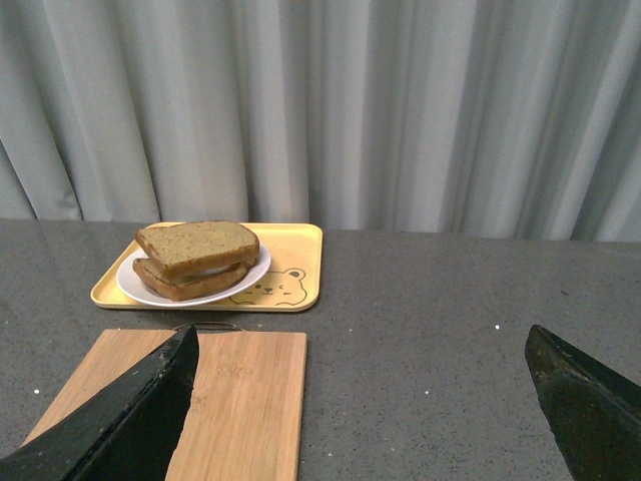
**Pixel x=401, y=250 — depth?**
67.0 centimetres.

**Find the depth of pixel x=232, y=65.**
61.2 centimetres.

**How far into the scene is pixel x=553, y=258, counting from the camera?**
64.5 centimetres.

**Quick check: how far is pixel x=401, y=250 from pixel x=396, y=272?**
7.2 centimetres.

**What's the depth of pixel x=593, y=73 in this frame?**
58.1 centimetres.

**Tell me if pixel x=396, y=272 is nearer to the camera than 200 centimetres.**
Yes.

